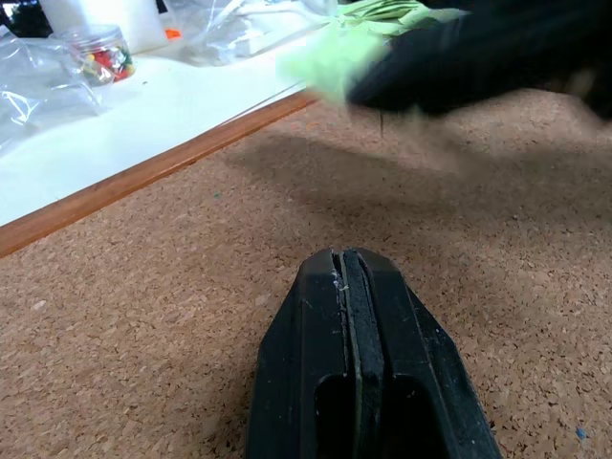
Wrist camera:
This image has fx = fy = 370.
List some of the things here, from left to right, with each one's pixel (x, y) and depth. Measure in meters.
clear plastic bag: [43, 83]; 0.275 m
clear plastic jar: [103, 50]; 0.327 m
clear plastic bag: [214, 32]; 0.351 m

